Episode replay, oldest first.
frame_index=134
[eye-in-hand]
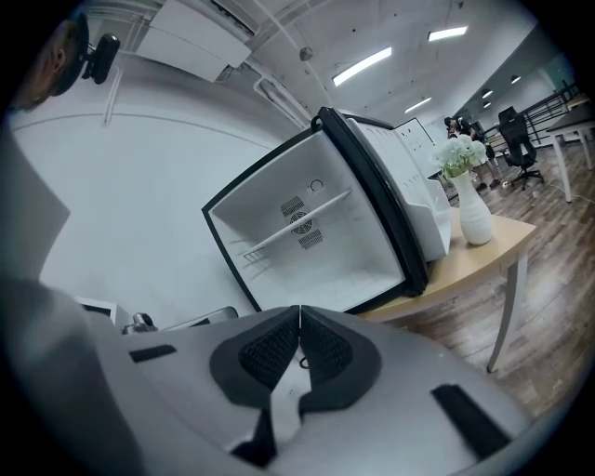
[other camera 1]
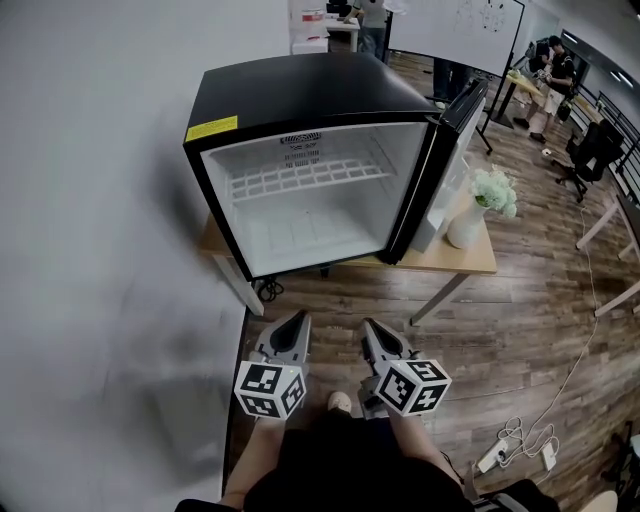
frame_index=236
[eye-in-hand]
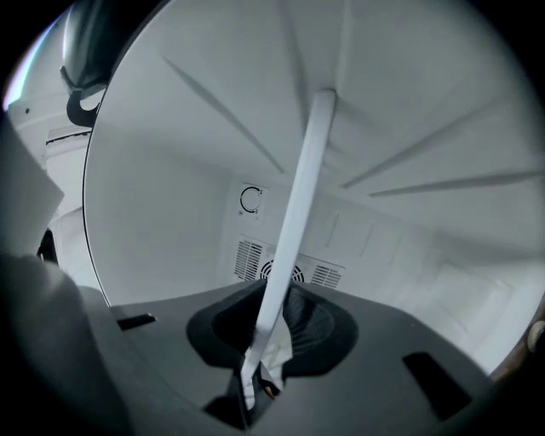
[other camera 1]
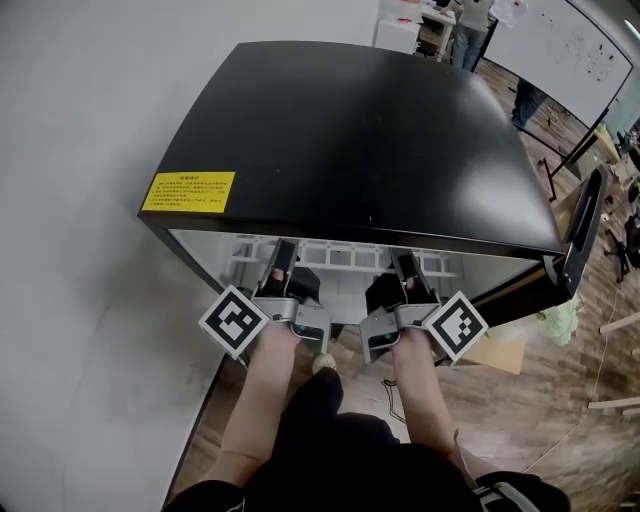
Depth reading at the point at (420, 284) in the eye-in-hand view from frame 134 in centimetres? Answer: 25.4cm.
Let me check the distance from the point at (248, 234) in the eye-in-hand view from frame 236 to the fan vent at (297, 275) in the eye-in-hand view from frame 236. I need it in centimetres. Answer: 12.3cm.
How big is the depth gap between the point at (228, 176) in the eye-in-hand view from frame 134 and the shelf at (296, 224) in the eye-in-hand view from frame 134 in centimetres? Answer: 50.5cm.
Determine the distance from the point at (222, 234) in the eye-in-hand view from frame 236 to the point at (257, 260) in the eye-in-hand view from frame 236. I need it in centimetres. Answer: 9.1cm.
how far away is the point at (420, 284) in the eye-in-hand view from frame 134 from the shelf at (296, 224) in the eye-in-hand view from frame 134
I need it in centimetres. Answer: 33.7cm.
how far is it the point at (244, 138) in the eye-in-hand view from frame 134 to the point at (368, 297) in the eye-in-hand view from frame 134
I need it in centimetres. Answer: 176.0cm.
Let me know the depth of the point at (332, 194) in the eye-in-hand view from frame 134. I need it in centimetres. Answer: 50.0cm.
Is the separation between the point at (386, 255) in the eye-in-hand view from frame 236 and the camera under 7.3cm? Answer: No.
